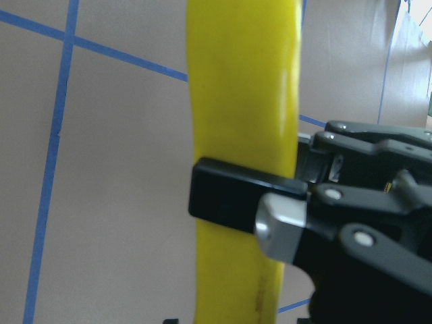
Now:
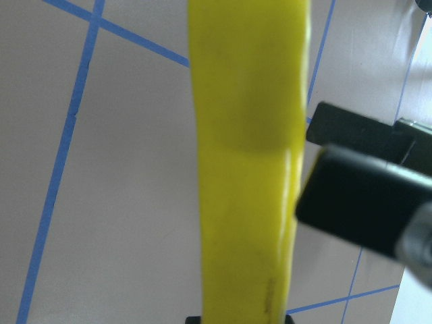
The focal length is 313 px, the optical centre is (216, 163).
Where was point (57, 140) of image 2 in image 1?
[43, 160]
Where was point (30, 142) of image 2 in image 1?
[16, 165]
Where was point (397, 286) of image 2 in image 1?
hidden
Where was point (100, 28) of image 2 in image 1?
[74, 46]
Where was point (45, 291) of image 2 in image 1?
[46, 309]
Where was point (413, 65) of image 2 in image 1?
[392, 49]
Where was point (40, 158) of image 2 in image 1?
[28, 180]
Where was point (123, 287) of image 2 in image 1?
[124, 298]
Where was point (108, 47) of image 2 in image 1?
[84, 64]
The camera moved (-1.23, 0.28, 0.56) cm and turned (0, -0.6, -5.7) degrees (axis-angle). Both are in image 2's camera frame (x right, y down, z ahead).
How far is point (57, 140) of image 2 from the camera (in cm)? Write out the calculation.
In image 1: (43, 160)
Lens distortion: small
With the camera's turn undone = (43, 160) rotated by (0, 0.6, 5.7) degrees = (48, 143)
Shift in x = 48 - 57 = -9 px, too small to triangulate
Estimated depth: about 33.0 cm
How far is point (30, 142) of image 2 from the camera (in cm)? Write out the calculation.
In image 1: (16, 165)
Lens distortion: small
With the camera's turn undone = (16, 165) rotated by (0, 0.6, 5.7) degrees = (21, 145)
Shift in x = 21 - 30 = -9 px, too small to triangulate
Estimated depth: about 31.4 cm
